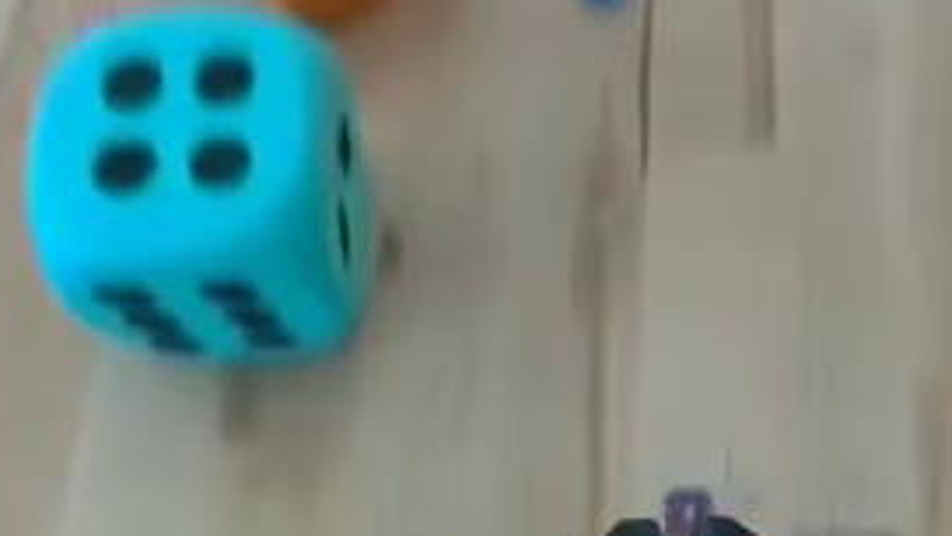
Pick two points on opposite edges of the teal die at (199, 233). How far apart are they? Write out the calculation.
Physical span: about 10.2 cm
Edge pixels: (199, 5), (199, 359)
Apparent span = 359 - 5 = 354 px
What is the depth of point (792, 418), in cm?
35.5
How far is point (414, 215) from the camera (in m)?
0.380
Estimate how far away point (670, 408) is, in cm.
35.7
